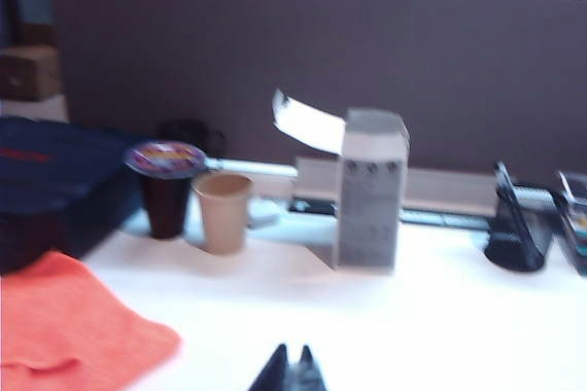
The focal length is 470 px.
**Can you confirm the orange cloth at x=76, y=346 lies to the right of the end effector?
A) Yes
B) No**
B)

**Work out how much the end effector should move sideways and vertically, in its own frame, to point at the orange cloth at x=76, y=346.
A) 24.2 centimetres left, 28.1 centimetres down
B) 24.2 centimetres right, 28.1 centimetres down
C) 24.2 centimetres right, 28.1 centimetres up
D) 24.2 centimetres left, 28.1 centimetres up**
A)

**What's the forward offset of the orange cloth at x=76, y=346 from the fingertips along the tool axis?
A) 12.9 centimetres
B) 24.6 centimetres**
B)

